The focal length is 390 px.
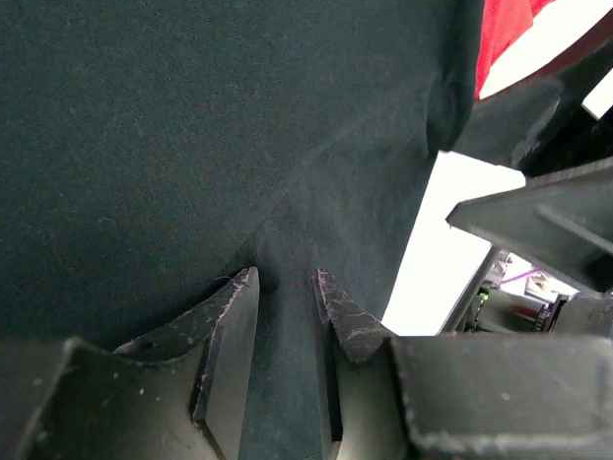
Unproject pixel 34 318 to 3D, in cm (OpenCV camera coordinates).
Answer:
(-6.8, 2.2, 9.4)

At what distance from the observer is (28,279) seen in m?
0.091

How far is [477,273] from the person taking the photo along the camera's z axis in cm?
41.0

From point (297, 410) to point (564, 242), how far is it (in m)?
0.152

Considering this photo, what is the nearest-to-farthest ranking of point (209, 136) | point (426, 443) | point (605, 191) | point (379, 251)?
point (426, 443)
point (209, 136)
point (605, 191)
point (379, 251)

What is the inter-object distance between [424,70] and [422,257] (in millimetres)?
133

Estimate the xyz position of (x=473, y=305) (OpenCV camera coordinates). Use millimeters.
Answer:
(173, 79, 404)

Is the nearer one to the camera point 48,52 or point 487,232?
point 48,52

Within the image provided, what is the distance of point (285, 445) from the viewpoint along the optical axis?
0.661ft

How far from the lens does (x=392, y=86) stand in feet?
0.599

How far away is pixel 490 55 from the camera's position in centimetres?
26.8

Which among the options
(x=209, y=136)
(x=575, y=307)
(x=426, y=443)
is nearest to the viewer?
(x=426, y=443)

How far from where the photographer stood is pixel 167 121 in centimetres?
10.8

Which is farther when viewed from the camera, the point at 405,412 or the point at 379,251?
the point at 379,251

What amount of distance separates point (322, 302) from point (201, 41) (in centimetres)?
8.2

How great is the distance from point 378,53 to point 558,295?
33.1 cm

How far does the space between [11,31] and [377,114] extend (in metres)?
0.138

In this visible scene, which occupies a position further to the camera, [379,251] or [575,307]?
[575,307]

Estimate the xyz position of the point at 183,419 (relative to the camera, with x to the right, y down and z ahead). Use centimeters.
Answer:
(-2.0, 3.1, 6.1)

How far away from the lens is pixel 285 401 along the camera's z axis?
189mm

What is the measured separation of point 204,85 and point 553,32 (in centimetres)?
39.5

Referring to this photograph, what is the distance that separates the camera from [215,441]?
0.079 meters

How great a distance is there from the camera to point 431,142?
0.228 m
